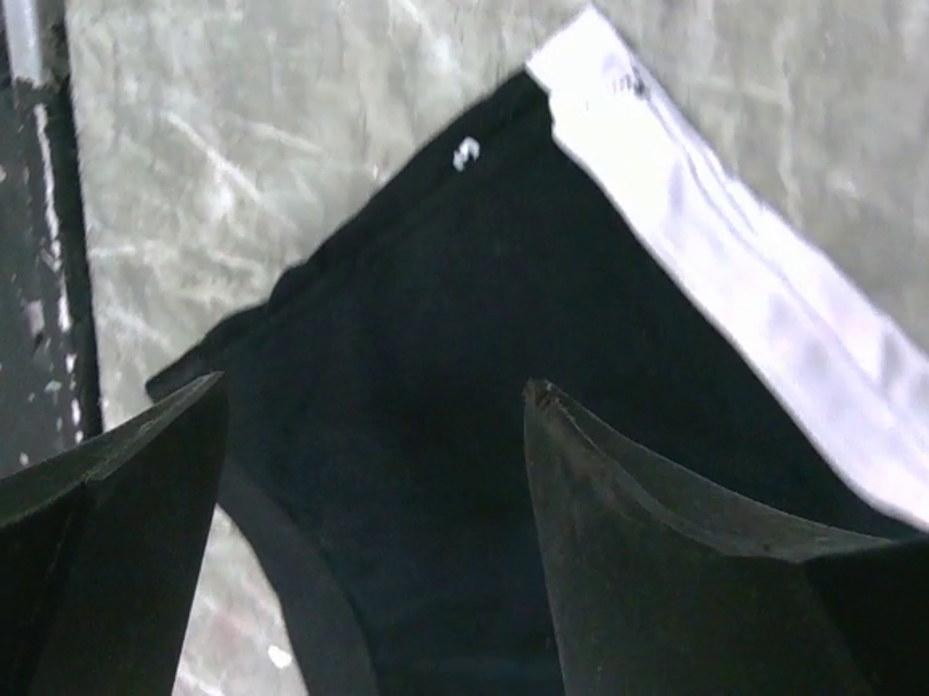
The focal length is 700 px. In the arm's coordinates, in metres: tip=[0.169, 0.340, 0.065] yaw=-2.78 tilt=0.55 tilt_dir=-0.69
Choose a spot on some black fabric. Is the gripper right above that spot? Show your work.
Black fabric: pixel (487, 285)
Where the gripper would land: (432, 303)
Error right in the picture: about 0.015 m
Error up in the picture: about 0.008 m
Picture right, in the arm's axes = (cos(yaw), sin(yaw)) = (cos(-2.78), sin(-2.78)) = (-0.935, -0.354)
Picture up, in the arm's axes = (-sin(yaw), cos(yaw)) = (0.354, -0.935)
Move = error right * picture right + error up * picture up = 0.015 * (-0.935, -0.354) + 0.008 * (0.354, -0.935) = (-0.011, -0.013) m
New position = tip + move = (0.169, 0.340) + (-0.011, -0.013) = (0.158, 0.327) m
Length of the move = sqrt((-0.011)^2 + (-0.013)^2) = 0.017 m
Lined up (within 0.02 m)? 0.017 < 0.02, so yes
